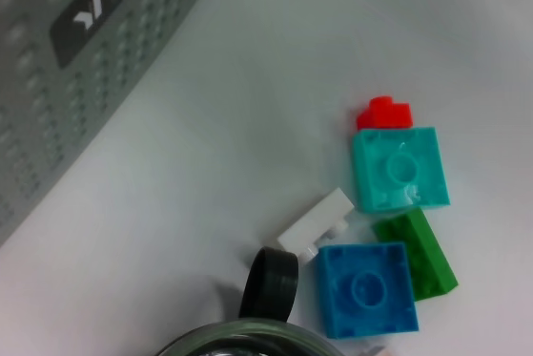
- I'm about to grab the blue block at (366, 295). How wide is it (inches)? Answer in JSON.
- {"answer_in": 1.3}
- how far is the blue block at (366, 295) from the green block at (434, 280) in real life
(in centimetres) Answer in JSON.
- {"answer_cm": 2.5}
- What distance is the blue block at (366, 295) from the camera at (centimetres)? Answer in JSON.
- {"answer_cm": 21.0}
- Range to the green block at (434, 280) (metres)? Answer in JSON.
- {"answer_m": 0.210}
